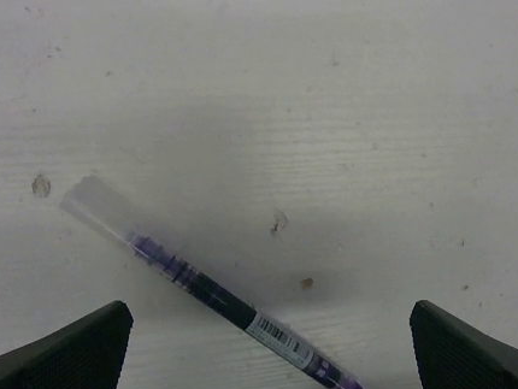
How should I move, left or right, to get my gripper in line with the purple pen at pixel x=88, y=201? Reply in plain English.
In this image, the purple pen at pixel x=88, y=201 sits on the gripper's left.

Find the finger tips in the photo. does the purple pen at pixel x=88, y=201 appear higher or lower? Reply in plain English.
In the photo, the purple pen at pixel x=88, y=201 appears higher than the finger tips.

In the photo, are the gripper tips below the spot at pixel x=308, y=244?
Yes.

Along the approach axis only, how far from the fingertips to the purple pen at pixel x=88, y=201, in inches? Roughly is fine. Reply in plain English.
The forward distance from the fingertips along the tool axis to the purple pen at pixel x=88, y=201 is 2 in.

